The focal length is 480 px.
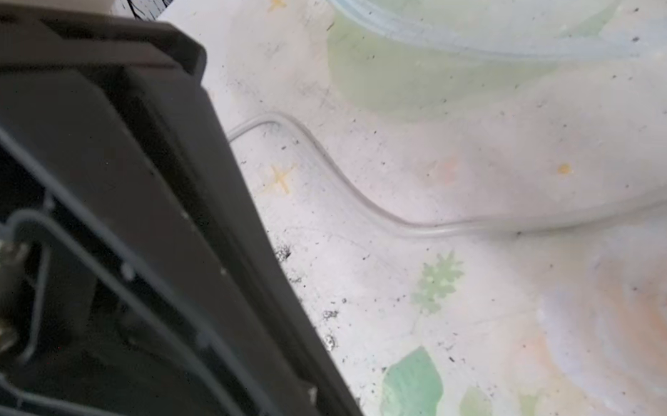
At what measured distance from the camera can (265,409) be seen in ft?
0.255

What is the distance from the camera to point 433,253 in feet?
0.911

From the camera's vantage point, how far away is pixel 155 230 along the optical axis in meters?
0.077

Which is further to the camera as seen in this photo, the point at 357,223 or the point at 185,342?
the point at 357,223

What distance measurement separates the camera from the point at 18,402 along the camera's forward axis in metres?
0.089

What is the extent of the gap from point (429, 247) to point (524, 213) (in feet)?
0.166

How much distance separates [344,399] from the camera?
0.087 meters

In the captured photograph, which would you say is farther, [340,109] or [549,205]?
[340,109]

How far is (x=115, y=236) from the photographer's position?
71 mm

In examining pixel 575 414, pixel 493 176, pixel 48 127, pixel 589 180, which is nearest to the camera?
pixel 48 127

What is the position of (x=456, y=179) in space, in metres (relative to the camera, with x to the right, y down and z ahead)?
(0.069, -0.014, 0.293)

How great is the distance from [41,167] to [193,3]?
1.663ft

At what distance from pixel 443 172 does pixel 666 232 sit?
0.109 metres

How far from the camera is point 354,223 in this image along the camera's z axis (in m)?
0.308

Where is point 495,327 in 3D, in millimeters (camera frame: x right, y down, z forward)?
(78, 57, 246)

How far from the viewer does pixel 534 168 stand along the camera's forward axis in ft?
0.914

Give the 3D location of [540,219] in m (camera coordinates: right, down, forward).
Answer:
(0.104, 0.007, 0.263)

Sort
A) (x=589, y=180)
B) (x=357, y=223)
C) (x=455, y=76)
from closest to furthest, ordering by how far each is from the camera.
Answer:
(x=589, y=180), (x=357, y=223), (x=455, y=76)

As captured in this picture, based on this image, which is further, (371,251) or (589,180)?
(371,251)

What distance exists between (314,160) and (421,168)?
3.00 inches

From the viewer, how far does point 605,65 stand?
291 mm

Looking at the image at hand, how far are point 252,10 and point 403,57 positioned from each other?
0.603 feet

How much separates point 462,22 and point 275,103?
0.145 meters
